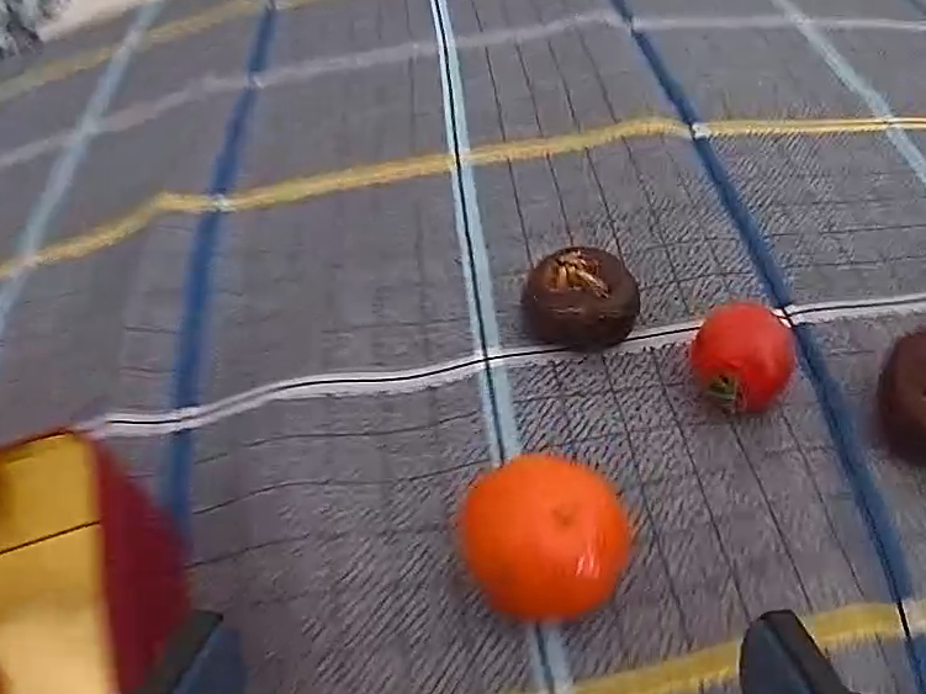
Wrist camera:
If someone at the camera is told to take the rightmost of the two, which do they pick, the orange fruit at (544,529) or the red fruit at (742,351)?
the red fruit
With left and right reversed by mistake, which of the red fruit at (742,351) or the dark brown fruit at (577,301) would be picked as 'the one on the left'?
the red fruit
